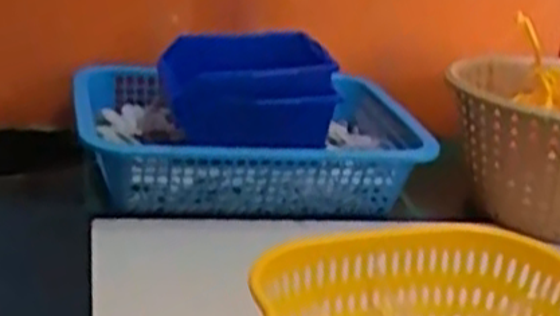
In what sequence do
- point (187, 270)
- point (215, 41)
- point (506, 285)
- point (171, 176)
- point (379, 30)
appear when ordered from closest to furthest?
point (506, 285)
point (187, 270)
point (171, 176)
point (215, 41)
point (379, 30)

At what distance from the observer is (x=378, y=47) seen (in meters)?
1.01

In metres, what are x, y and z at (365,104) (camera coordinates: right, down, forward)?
(0.083, -0.052, 0.894)

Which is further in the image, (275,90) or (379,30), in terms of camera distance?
(379,30)

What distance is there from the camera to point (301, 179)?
74.0 cm

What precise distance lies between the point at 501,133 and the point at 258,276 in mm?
331

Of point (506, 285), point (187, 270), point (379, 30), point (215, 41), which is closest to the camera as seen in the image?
point (506, 285)

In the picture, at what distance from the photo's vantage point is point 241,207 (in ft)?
2.44

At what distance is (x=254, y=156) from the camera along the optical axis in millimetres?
714

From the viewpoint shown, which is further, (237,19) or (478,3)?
(478,3)

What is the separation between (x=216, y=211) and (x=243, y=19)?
0.24 m

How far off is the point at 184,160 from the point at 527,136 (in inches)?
10.59

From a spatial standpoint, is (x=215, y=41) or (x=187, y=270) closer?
(x=187, y=270)

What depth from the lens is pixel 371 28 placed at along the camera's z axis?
0.99 meters

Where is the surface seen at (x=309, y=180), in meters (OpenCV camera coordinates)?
(0.024, 0.018, 0.744)

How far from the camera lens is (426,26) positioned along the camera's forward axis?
1013 millimetres

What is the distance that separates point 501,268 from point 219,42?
14.50 inches

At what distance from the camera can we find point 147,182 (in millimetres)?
707

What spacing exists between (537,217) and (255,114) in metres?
0.25

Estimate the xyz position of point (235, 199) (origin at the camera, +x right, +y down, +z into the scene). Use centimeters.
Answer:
(-3.5, 3.3, 73.5)

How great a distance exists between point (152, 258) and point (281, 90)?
0.18 meters

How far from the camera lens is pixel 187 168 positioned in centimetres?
70.6

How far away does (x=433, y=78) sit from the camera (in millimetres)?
1051
